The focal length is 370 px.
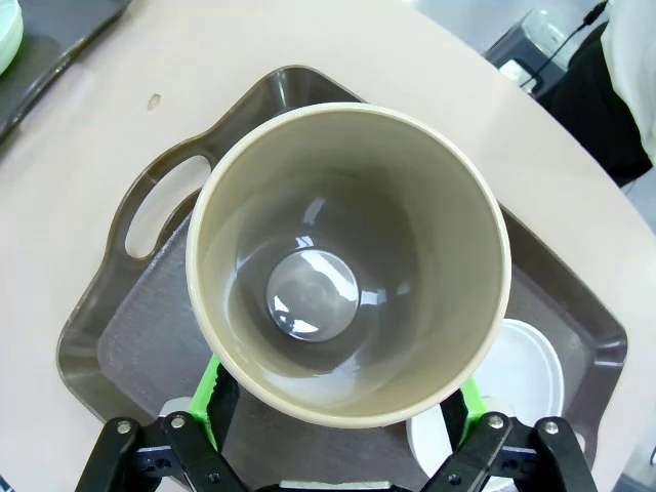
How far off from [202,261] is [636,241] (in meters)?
0.417

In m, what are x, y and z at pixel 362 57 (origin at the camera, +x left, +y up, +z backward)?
(-0.029, 0.170, -0.291)

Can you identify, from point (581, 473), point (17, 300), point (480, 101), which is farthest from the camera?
point (480, 101)

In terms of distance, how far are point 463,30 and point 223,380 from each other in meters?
1.559

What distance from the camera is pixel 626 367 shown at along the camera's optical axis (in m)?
0.279

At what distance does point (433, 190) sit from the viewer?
0.113 metres

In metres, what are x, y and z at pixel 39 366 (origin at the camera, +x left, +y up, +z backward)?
(0.225, -0.086, -0.218)

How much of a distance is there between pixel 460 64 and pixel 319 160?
26.9cm

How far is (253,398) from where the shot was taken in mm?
235

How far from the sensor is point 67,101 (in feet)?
0.834

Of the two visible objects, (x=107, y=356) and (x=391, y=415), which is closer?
(x=391, y=415)

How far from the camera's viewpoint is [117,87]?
262mm

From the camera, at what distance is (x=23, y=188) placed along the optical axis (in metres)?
0.238

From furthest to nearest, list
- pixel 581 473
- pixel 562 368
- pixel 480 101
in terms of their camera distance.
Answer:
pixel 480 101
pixel 562 368
pixel 581 473

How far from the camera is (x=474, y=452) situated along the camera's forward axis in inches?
3.14

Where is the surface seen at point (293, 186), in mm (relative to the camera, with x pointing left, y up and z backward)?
(12, 24, -126)

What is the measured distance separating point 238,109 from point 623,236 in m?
0.380

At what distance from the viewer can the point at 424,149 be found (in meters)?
0.102

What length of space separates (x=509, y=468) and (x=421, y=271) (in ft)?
0.244

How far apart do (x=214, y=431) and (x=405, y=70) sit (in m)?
0.305

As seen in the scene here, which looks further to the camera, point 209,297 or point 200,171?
point 200,171

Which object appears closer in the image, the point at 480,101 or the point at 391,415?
the point at 391,415

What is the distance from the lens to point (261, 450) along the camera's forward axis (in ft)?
0.750
